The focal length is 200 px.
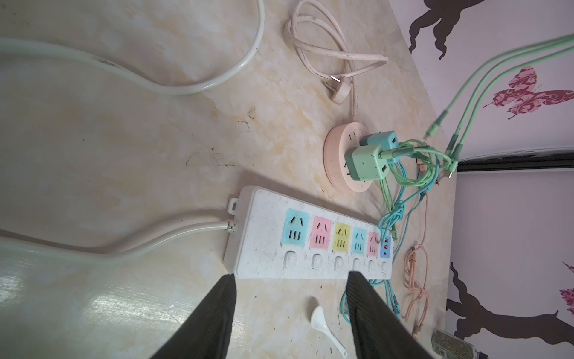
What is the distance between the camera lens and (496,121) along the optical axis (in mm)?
670

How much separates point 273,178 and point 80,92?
17.2cm

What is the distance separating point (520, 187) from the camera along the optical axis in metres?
0.706

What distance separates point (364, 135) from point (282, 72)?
0.513 feet

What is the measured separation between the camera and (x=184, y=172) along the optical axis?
17.8 cm

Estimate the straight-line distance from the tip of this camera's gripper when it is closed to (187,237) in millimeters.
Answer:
124

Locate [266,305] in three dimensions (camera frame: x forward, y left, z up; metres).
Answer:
(0.225, 0.027, -0.141)

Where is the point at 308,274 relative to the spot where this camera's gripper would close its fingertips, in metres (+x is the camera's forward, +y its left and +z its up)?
(0.132, -0.022, -0.059)

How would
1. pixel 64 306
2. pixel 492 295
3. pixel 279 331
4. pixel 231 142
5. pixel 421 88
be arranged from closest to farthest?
pixel 64 306
pixel 231 142
pixel 279 331
pixel 421 88
pixel 492 295

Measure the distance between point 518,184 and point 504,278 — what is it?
1.044ft

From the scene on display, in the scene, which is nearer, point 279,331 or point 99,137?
point 99,137

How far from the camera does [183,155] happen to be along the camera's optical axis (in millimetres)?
179

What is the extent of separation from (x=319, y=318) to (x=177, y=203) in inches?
8.88

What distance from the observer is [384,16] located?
451mm

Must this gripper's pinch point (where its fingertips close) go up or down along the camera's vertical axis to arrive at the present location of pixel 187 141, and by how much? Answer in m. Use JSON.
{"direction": "up", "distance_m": 0.075}

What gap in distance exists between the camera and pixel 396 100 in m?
0.471

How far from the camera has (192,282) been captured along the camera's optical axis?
178mm

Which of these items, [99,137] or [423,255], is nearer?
[99,137]

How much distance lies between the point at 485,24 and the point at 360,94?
1.350 feet

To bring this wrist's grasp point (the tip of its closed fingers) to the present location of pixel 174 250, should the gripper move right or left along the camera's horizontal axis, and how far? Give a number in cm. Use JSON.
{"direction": "left", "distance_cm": 9.8}

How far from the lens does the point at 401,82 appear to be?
495mm

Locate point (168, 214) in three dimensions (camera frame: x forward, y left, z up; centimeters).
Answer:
(16.9, 10.3, -3.5)

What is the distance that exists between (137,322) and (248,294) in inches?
3.70

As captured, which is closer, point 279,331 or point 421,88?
point 279,331

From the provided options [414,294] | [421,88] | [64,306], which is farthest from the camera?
[421,88]

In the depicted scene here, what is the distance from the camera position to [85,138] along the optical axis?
0.140 m

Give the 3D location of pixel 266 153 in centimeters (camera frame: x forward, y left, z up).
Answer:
(23.5, 2.8, 1.9)
